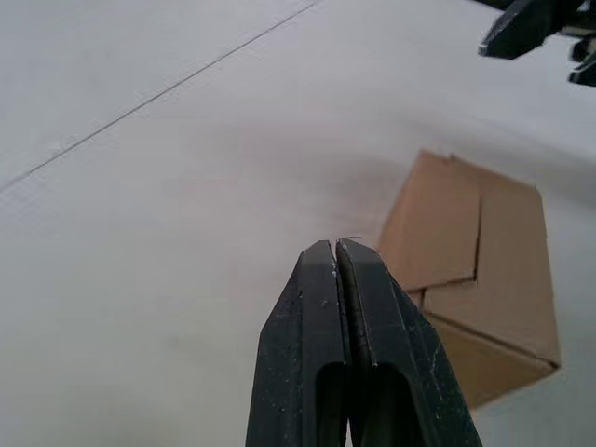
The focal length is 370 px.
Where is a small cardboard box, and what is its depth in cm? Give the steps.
Position in the image: (462, 244)
Endpoints: (419, 155), (548, 374)
Span in the image = sqrt((548 - 419)**2 + (374 - 155)**2) = 254 px
Physical span ~ 11.8 cm
Depth = focal length * physical span / span in the image = 370 * 11.8 / 254 = 17.2 cm
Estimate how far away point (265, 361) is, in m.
0.059
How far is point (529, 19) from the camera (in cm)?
18.4
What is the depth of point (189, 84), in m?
0.328
